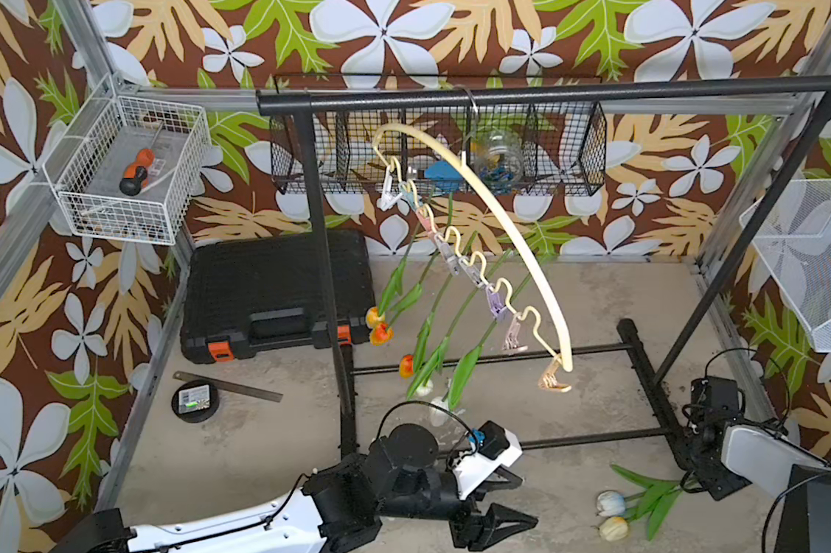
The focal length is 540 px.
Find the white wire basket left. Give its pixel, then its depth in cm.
(127, 170), 81.8 cm
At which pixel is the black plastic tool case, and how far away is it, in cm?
(250, 292), 106.8 cm
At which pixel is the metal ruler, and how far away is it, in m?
(240, 389), 1.018 m
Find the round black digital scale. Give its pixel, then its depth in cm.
(194, 402), 97.7 cm
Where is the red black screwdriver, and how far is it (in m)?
(133, 180), 0.810 m
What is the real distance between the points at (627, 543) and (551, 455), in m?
0.176
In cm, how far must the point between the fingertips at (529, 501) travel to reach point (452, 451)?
14.6
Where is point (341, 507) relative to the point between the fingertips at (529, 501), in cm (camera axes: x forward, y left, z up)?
-10.3, 22.2, 2.9
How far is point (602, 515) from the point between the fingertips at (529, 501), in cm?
24.9
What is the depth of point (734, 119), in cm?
100.2
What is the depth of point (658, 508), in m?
0.867
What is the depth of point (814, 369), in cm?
92.1
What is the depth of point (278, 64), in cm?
91.6
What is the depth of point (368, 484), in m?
0.590
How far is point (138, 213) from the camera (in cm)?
78.7
